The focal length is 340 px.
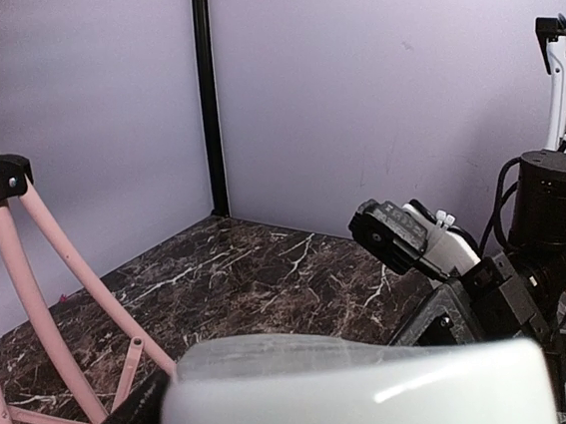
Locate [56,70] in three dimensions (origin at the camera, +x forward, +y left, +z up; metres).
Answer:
(0.495, 0.415, 0.258)

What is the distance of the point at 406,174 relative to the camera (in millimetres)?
668

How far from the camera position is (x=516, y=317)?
0.149 m

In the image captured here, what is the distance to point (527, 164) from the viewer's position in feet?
0.611

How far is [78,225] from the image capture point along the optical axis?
58.8 cm

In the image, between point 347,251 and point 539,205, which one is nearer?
point 539,205

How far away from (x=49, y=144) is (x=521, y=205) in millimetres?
678

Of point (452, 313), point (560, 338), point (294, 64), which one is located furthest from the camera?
point (294, 64)

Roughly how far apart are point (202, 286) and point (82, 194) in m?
0.300

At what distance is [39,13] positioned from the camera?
0.434 m

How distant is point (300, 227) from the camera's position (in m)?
0.858

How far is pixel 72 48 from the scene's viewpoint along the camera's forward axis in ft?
1.679

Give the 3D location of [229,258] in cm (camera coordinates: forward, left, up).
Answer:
(66.6, 10.6, -9.2)

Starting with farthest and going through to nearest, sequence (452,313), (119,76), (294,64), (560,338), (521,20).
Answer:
(294,64)
(119,76)
(521,20)
(560,338)
(452,313)

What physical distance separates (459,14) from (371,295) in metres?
0.526

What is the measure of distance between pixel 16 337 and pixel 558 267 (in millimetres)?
712

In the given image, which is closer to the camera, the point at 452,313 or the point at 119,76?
the point at 452,313

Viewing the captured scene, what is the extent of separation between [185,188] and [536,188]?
2.545 feet

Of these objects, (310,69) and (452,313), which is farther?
(310,69)

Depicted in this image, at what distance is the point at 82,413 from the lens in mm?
315

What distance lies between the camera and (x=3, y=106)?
42.3cm

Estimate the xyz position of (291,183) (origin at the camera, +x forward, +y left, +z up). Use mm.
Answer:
(825, -22, 70)

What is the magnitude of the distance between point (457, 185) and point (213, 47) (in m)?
0.670
